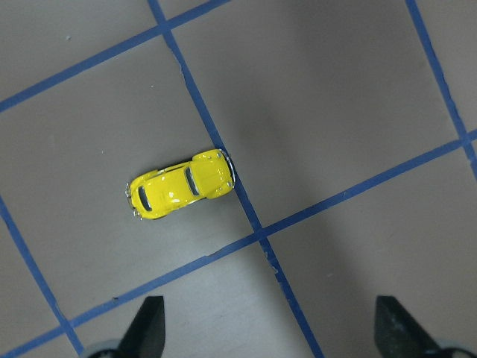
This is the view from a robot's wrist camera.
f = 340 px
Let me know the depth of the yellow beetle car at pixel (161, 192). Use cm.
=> Roughly 33.5 cm.
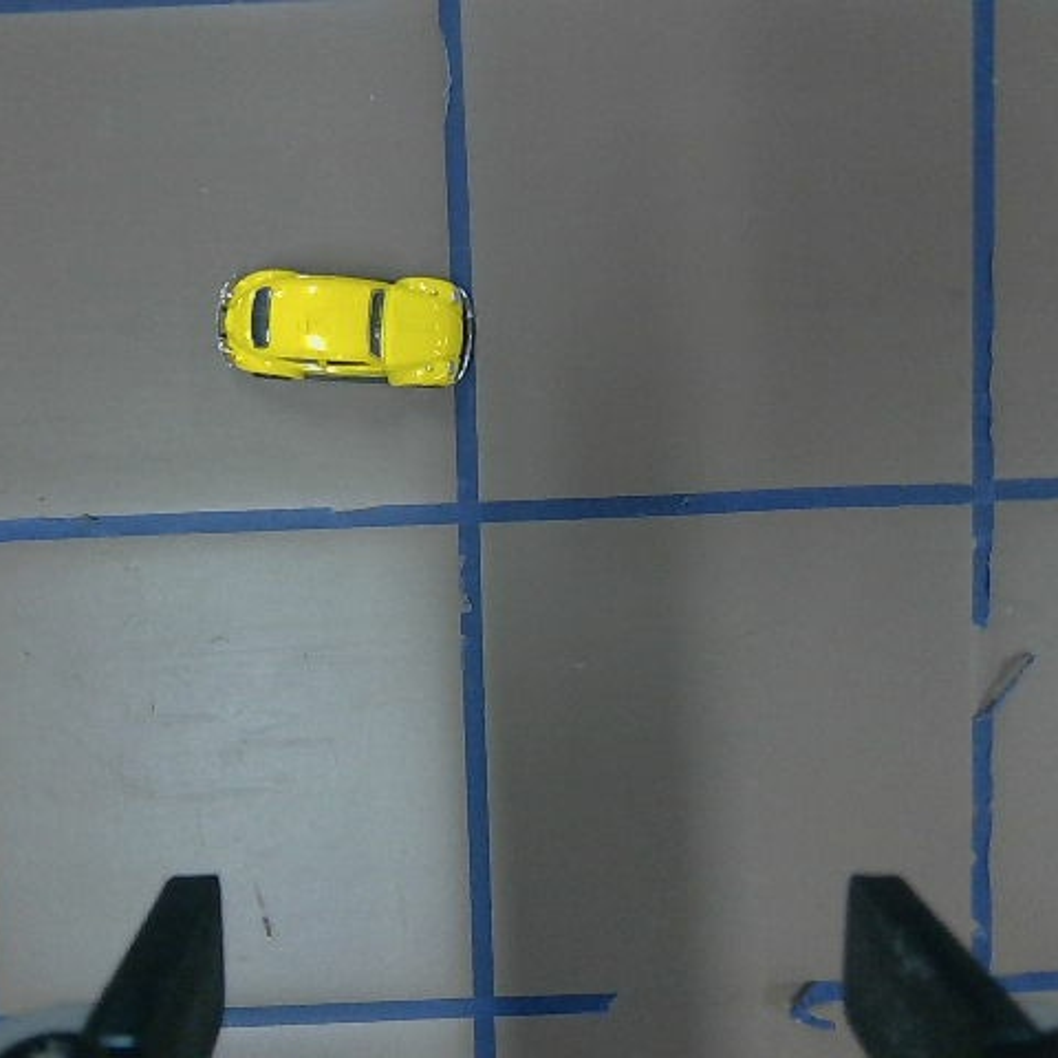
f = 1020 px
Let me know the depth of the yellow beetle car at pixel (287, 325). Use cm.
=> Roughly 43.9 cm.
